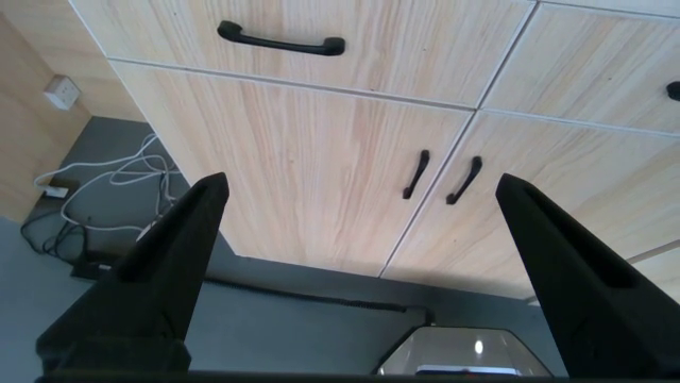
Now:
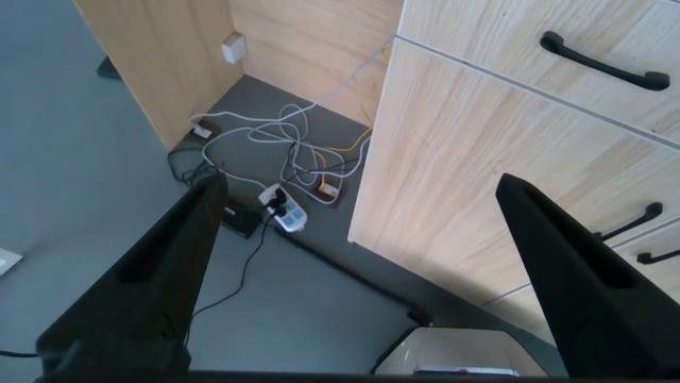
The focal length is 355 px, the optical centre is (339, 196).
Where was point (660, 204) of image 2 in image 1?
[426, 151]
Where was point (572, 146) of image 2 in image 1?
[327, 120]
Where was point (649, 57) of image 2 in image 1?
[316, 26]
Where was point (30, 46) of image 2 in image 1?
out of view
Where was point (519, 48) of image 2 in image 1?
[214, 43]
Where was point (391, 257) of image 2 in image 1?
[281, 260]
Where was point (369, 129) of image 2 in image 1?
hidden
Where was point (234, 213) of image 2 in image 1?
[109, 267]
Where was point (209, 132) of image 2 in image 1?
[66, 189]
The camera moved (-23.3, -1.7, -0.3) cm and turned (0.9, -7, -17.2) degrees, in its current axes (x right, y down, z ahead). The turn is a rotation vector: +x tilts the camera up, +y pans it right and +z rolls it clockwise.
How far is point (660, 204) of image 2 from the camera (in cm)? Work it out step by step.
In image 1: (426, 151)
Lens distortion: small
With the camera's turn undone = (426, 151) rotated by (-0.9, 7, 17.2) degrees = (482, 190)
Shift in x = 482 − 660 = -178 px
Pixels from centre = 482 − 339 = 143 px
Depth = (focal length × move right − pixels from centre × move ahead) ÷ shift = (355 × (-23.3) − 143 × (-0.3)) ÷ (-178) = (-8271.5 − (-42.9)) ÷ (-178) = -8228.6 ÷ (-178) = 46.2 cm
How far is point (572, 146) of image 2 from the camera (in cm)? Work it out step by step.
In image 1: (327, 120)
Lens distortion: small
With the camera's turn undone = (327, 120) rotated by (-0.9, 7, 17.2) degrees = (392, 132)
Shift in x = 392 − 572 = -180 px
Pixels from centre = 392 − 339 = 53 px
Depth = (focal length × move right − pixels from centre × move ahead) ÷ shift = (355 × (-23.3) − 53 × (-0.3)) ÷ (-180) = (-8271.5 − (-15.9)) ÷ (-180) = -8255.6 ÷ (-180) = 45.9 cm
